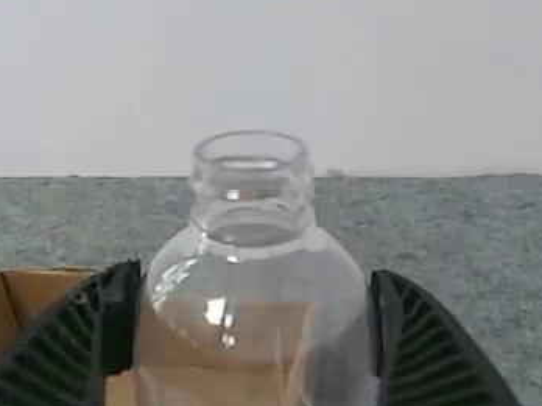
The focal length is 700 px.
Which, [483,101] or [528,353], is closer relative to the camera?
[528,353]

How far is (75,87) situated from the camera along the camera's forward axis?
50.0 centimetres

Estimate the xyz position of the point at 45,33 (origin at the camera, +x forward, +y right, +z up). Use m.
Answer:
(0.481, -0.158, 0.119)

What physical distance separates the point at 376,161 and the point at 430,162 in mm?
38

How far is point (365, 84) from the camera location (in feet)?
1.56

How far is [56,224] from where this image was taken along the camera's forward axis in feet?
1.56

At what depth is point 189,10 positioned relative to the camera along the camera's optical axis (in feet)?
1.51

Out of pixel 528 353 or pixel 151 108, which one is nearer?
pixel 528 353

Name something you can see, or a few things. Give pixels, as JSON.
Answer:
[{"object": "uncapped bottle", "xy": [248, 235]}]

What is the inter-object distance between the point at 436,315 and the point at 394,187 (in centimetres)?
38.4

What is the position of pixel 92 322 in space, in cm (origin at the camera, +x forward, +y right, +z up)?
(11.0, -2.8, -1.8)

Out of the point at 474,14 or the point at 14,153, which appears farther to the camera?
the point at 14,153

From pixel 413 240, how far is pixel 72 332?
1.139 feet

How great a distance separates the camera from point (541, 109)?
1.542 feet

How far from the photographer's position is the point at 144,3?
18.21 inches

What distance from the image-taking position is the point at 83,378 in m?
0.10

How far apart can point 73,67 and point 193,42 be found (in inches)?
3.58

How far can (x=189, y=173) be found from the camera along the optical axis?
541 millimetres
